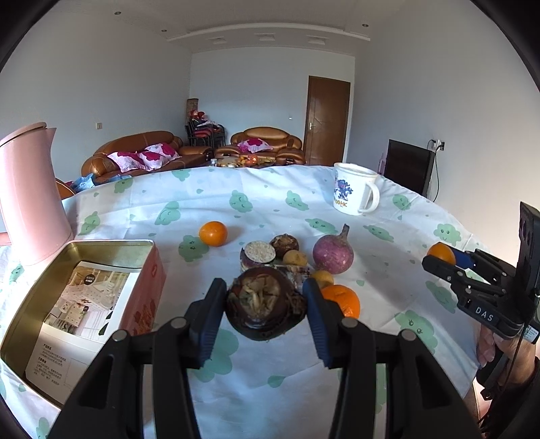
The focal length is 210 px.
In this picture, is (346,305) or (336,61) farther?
(336,61)

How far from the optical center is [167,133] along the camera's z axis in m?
3.038

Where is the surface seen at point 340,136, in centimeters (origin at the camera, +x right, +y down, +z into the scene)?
(161.8, -200.3, 382.8)

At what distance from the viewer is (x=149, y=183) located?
1.227 feet

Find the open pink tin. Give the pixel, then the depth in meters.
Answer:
(149, 294), 0.167 meters

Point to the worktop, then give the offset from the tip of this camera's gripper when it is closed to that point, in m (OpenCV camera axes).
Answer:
(270,388), offset (0.005, 0.084, -0.008)

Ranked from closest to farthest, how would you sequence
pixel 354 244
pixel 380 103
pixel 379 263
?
1. pixel 379 263
2. pixel 354 244
3. pixel 380 103

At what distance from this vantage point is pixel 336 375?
0.131 m

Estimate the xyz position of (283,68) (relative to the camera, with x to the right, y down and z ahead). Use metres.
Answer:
(0.395, -3.361, 3.272)

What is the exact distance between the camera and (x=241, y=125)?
155.51 inches

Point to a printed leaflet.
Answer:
(84,311)

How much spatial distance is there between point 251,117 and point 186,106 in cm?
151.4

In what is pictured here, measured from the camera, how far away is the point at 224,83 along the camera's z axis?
3.542 m

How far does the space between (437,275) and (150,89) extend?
13.260 ft

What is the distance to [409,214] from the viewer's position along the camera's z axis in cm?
37.9

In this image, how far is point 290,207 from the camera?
42.3 cm

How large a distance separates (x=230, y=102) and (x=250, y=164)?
2717mm

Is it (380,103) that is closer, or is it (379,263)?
(379,263)

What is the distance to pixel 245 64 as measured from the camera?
3304 mm

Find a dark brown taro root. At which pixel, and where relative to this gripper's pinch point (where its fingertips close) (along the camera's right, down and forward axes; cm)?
[265, 309], offset (0.1, 0.4, -3.4)

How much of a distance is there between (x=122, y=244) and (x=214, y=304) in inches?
7.20
